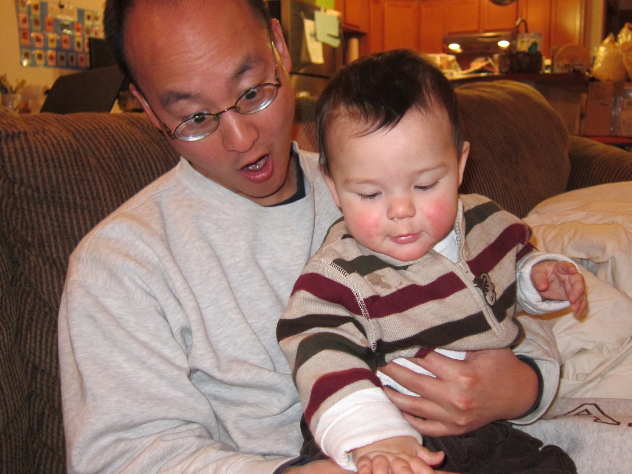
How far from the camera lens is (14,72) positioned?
405 cm

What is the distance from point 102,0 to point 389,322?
4441 millimetres

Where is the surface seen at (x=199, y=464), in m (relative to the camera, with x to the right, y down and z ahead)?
(-0.17, 0.33, 0.84)

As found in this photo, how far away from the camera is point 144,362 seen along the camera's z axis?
35.8 inches

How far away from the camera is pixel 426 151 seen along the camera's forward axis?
0.91 metres

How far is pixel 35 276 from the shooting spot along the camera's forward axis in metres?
1.10

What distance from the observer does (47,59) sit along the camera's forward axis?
13.9ft

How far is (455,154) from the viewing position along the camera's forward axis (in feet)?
3.17

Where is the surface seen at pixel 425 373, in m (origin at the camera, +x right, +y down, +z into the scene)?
(0.19, 0.23, 0.98)

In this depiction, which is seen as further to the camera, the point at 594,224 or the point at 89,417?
the point at 594,224

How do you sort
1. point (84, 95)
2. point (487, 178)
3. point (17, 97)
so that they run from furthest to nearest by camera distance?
point (17, 97) → point (84, 95) → point (487, 178)

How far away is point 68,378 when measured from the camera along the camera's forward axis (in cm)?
93

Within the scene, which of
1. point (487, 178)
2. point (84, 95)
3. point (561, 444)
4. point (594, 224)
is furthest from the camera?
point (84, 95)

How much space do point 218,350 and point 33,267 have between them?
405 mm

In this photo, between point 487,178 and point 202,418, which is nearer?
point 202,418

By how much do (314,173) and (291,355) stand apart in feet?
1.64

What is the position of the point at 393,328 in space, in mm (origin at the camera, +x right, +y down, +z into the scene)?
(122, 143, 903)

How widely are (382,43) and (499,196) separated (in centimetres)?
721

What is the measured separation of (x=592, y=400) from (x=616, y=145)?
4600 millimetres

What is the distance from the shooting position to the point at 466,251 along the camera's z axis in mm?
1017

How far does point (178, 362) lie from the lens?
36.9 inches

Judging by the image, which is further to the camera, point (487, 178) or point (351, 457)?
point (487, 178)

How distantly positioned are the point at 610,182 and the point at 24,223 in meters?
1.89
